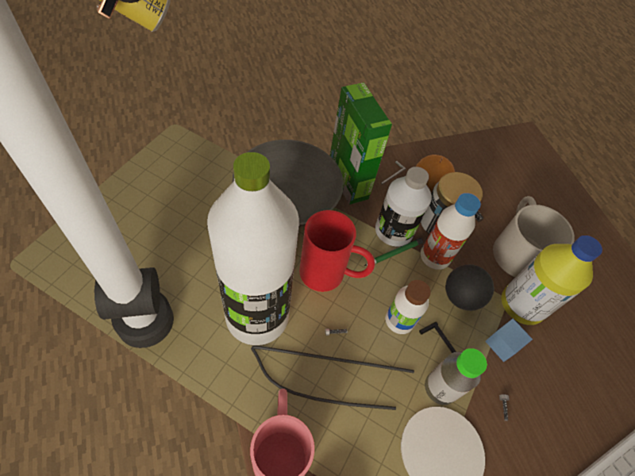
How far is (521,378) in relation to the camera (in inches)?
24.50

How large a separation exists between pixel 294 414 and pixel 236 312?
0.154 meters

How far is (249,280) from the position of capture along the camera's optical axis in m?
0.451

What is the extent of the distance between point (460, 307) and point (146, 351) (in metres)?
0.433

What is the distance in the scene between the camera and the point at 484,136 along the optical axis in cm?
88.0

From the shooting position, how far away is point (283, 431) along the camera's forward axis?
542 millimetres

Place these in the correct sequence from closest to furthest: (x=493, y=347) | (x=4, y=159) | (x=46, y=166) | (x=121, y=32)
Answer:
(x=46, y=166) < (x=493, y=347) < (x=4, y=159) < (x=121, y=32)

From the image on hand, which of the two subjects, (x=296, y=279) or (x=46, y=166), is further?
(x=296, y=279)

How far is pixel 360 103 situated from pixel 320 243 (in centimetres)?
21.0

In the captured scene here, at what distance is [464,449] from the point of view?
1.837ft

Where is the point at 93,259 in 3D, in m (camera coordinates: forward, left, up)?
(0.424, 0.210, -0.020)

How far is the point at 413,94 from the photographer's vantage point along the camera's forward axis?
1901 millimetres

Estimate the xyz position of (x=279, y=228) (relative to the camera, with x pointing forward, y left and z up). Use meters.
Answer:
(0.413, 0.035, 0.008)

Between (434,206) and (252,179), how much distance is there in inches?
15.68

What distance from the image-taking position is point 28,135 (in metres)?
0.292

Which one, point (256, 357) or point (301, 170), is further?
point (301, 170)

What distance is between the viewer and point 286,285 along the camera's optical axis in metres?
0.503

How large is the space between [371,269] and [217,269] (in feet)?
0.756

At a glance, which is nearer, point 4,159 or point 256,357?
point 256,357

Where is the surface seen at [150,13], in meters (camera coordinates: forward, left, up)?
(0.593, 0.219, 0.295)

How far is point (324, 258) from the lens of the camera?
582 millimetres

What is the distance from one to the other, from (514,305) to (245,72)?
61.60 inches

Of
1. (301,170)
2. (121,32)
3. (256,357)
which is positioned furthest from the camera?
(121,32)
